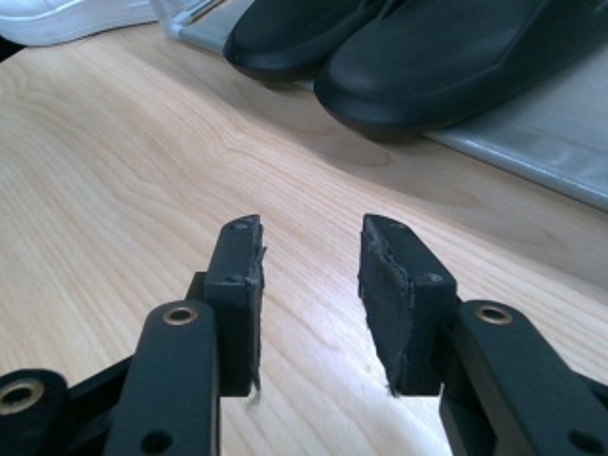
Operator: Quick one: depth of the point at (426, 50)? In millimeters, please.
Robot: 211 millimeters
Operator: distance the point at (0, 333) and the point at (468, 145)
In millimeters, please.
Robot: 261 millimeters
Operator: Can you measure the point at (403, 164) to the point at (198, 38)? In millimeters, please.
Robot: 215 millimeters
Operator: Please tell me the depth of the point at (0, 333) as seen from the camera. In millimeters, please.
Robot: 208 millimeters
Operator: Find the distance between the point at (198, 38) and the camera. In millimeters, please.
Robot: 331 millimeters
